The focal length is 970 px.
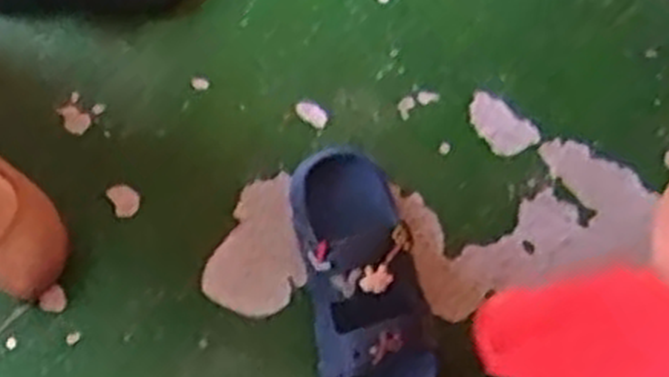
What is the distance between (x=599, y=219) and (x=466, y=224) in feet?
0.411

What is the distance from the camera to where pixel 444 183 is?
925mm

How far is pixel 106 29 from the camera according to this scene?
2.988 ft

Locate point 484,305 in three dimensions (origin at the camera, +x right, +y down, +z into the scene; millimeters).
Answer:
(131, 103, 868)

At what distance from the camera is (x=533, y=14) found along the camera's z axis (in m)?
0.963

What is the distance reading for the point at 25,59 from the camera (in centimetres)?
91.5

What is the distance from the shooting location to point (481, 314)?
0.871m

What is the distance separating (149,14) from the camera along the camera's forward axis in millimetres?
949

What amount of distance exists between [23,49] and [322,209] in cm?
33.2

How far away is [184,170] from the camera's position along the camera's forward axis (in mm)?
908

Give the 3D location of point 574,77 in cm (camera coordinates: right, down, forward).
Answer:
(22.9, -10.6, 94.9)

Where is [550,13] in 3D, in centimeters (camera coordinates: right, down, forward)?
(20.8, -17.0, 95.9)

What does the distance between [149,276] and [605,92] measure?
46.5 cm

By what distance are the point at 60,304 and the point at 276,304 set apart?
0.196 meters

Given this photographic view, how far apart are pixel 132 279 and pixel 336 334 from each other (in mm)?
195

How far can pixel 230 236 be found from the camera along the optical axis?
0.892 metres

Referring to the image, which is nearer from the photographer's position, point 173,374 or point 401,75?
point 173,374

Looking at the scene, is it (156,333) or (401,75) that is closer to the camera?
(156,333)

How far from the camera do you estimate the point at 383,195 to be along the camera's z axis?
0.878 meters

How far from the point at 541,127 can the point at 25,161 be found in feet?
1.616

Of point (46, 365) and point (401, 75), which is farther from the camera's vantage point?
point (401, 75)
